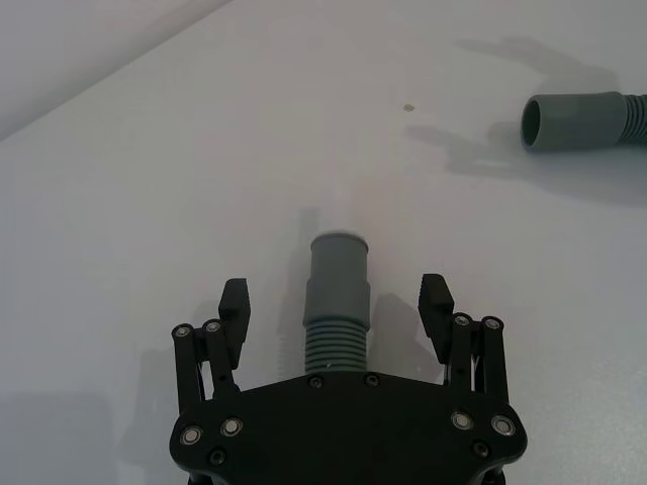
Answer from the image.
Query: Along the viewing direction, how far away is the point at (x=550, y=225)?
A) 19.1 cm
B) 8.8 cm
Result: A
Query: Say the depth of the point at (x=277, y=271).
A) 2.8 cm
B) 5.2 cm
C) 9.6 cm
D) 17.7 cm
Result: D
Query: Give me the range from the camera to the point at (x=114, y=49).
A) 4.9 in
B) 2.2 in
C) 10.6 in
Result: C
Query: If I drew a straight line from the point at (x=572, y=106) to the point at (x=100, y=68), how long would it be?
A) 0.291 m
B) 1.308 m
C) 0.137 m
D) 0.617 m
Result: A
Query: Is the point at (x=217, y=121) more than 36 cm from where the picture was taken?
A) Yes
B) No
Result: B
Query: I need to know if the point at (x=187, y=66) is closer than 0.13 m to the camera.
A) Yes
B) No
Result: B
